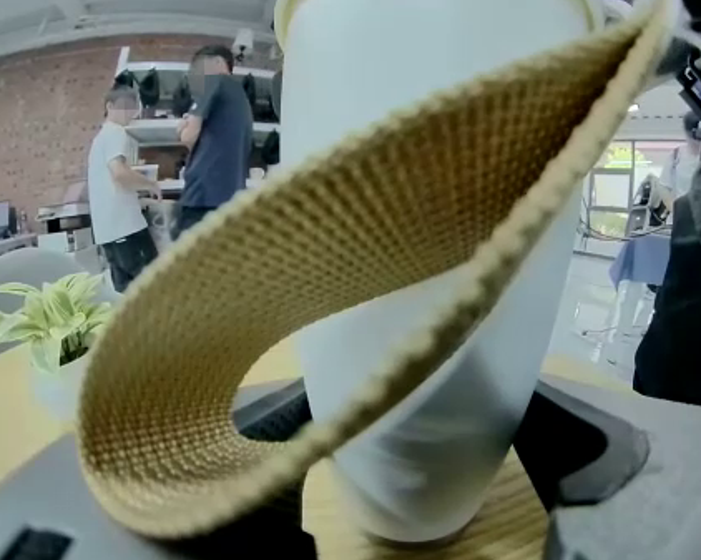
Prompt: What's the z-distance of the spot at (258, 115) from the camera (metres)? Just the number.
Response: 1.733

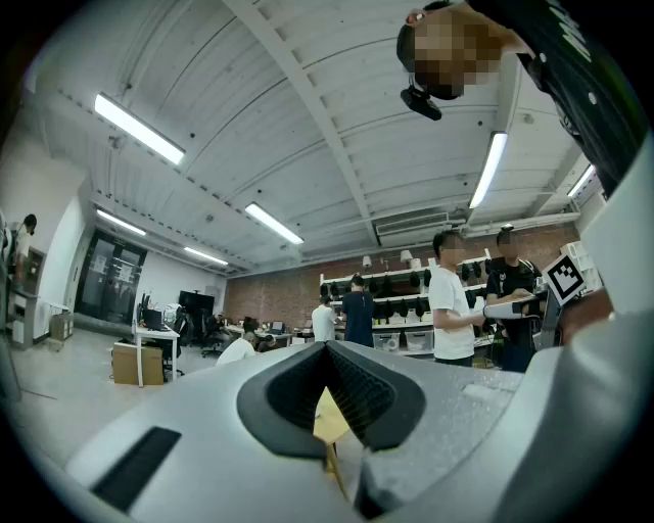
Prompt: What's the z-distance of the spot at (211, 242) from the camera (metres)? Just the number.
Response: 3.536

